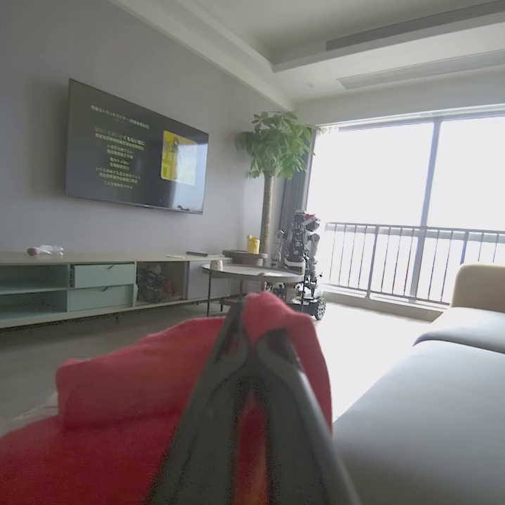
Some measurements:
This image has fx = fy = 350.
Estimate the wall-mounted television's real width, not how big it looks in the image. Give it in centimetres. 74 cm
Say which is nearer to the lens: the low media console or the potted tree. The low media console
So how far away from us is the wall-mounted television in this picture? Give it in centimetres. 260 cm
The grey sofa — depth? Give it in centimetres. 83 cm
